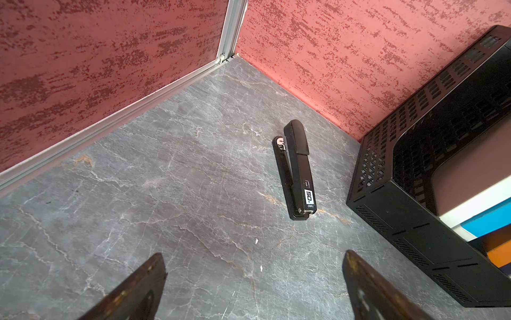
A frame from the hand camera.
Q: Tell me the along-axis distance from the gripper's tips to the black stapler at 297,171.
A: 6.7 inches
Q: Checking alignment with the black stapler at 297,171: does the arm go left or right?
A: right
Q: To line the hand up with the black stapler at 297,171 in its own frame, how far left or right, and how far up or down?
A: 2.6 inches to the right, then 2.0 inches down
